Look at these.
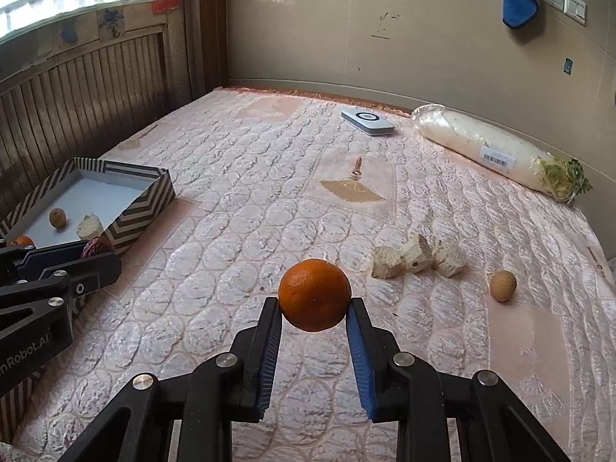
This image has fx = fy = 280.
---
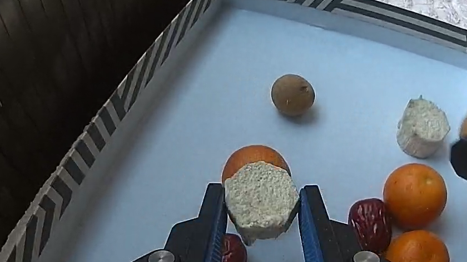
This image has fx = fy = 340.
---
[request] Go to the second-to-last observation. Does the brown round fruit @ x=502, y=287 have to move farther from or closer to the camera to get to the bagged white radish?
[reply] farther
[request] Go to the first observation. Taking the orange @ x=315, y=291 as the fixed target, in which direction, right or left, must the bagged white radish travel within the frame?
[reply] left
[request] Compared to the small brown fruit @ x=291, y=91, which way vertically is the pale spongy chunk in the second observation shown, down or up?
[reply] down
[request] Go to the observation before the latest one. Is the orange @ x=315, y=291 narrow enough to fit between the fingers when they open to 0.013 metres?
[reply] no
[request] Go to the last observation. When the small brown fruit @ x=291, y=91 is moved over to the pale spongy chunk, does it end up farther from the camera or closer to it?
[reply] closer
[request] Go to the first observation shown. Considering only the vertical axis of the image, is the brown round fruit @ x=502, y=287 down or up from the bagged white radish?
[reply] down
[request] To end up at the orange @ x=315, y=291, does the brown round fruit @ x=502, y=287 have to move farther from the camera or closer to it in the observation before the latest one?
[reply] closer
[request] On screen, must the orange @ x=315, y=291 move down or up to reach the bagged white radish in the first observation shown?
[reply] up
